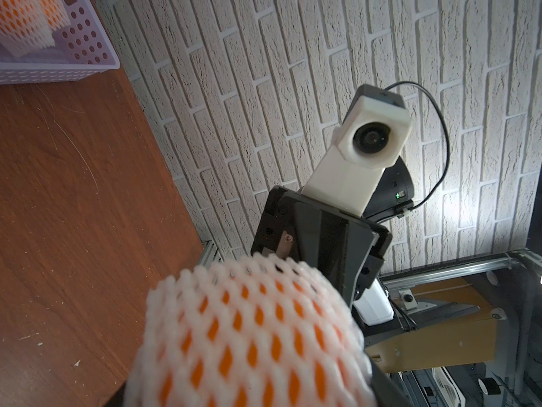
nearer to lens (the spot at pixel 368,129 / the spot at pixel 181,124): The spot at pixel 368,129.
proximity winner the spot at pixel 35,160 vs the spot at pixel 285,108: The spot at pixel 35,160.
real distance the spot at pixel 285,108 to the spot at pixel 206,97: 20.4 centimetres.
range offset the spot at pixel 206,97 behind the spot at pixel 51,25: 27.7 centimetres.
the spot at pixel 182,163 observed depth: 65.1 centimetres.
